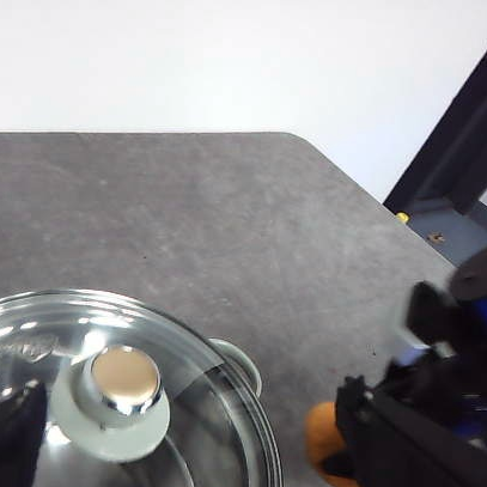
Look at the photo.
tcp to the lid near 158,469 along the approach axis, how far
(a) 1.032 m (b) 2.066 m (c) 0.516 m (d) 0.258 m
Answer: (d)
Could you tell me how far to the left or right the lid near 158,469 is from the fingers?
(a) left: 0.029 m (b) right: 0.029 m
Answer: (a)
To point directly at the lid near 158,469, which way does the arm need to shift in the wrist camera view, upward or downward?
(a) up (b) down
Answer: (b)
